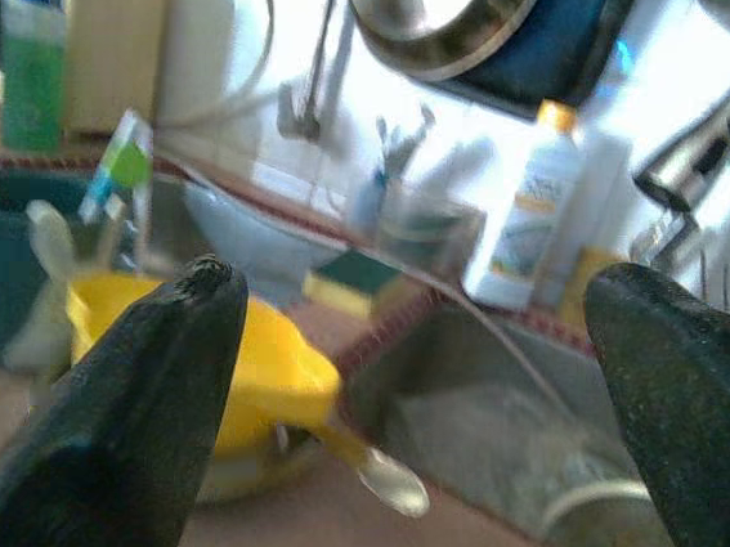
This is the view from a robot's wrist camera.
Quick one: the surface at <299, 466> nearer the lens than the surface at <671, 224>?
Yes

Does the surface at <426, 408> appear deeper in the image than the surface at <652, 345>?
Yes

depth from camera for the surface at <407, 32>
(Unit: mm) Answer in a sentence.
The estimated depth of the surface at <407, 32> from the camera is 573mm.

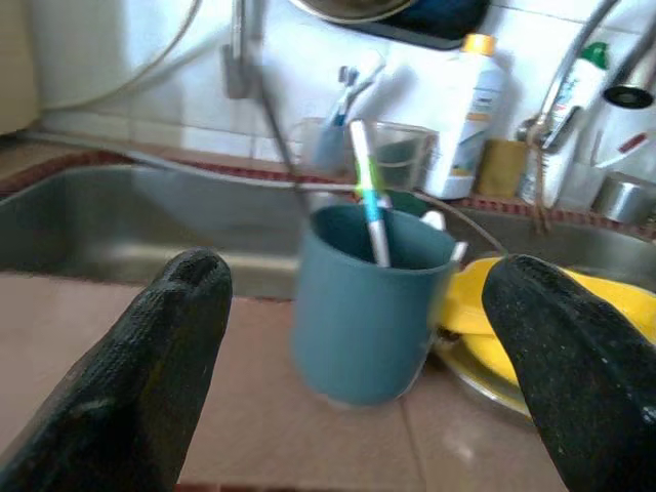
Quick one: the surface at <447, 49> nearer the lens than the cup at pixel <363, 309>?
No

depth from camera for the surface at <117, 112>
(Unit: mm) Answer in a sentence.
The estimated depth of the surface at <117, 112> from the camera is 611mm.

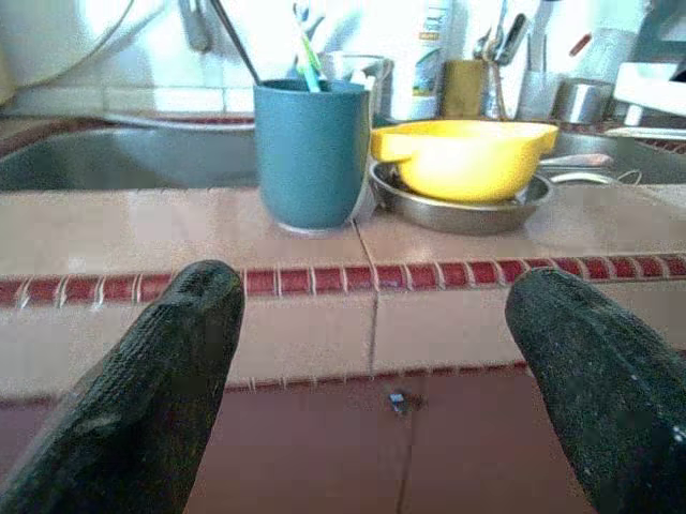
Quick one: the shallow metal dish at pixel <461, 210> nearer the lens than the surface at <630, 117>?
Yes

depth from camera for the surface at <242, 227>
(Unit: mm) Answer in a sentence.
The estimated depth of the surface at <242, 227> from the camera is 313mm.

